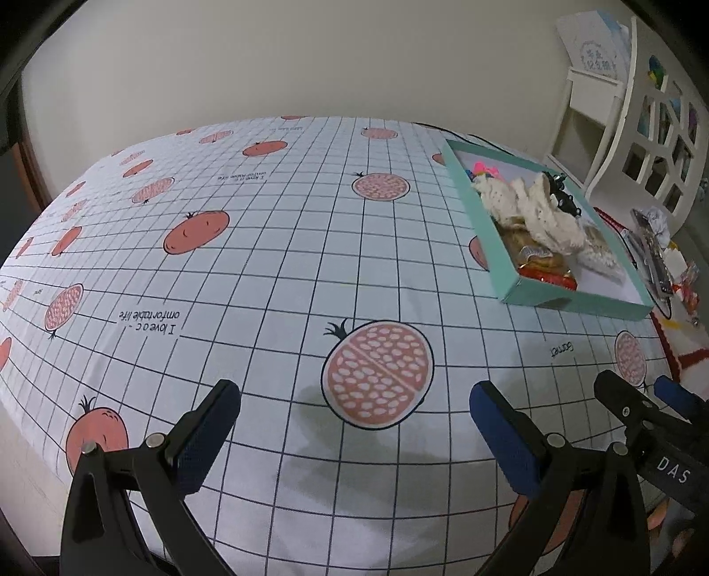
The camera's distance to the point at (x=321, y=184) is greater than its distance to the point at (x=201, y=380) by 5.6 in.
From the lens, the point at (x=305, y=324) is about 6.7 in away.
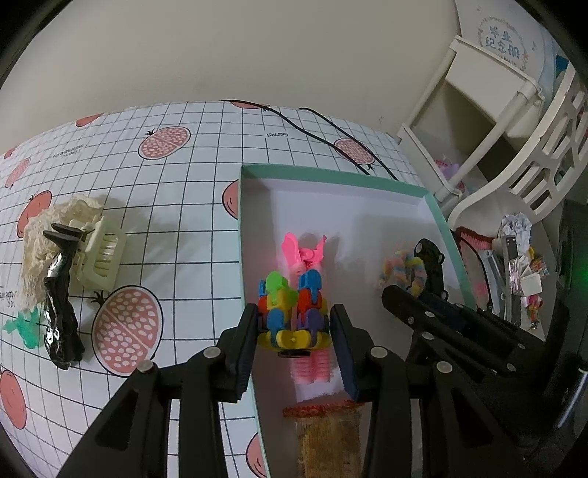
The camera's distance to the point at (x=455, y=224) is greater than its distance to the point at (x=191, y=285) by 4.6 in.
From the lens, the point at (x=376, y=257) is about 8.2 in away.
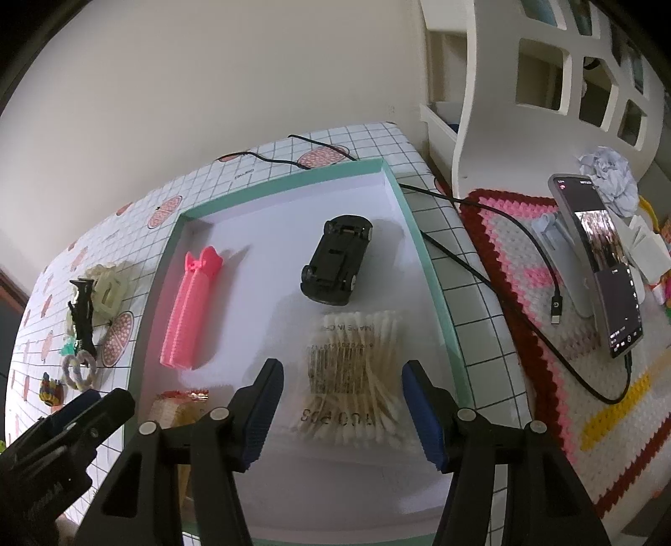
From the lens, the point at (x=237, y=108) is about 14.1 in away.
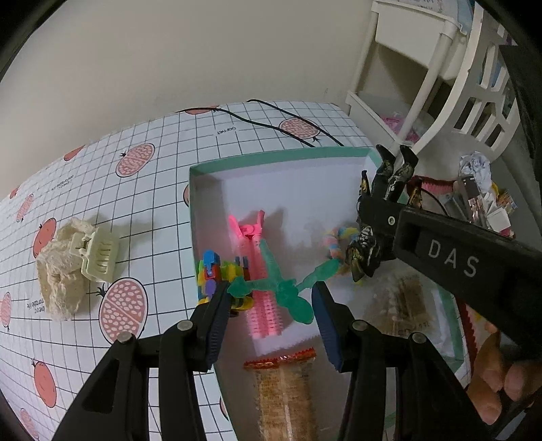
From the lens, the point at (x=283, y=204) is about 8.7 in away.
